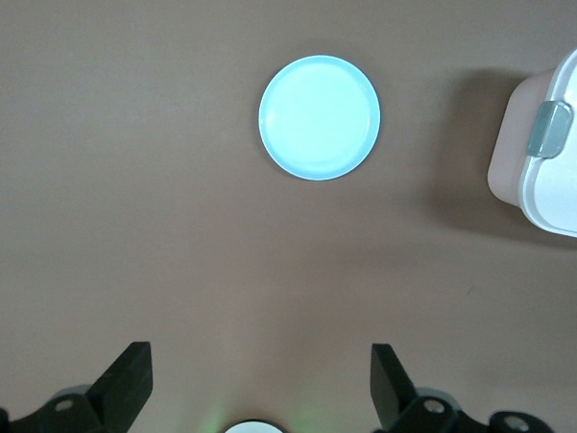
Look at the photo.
The spot at pixel column 92, row 41 has a depth from the camera of 569 mm.
Between the spot at pixel column 157, row 409 and the spot at pixel column 426, row 36, the object deeper in the scene is the spot at pixel column 157, row 409.
Measured from the camera, the spot at pixel column 161, row 375 is 679 mm away.
